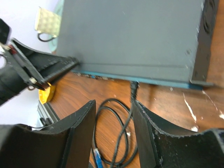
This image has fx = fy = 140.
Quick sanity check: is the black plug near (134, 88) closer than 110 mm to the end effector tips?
yes
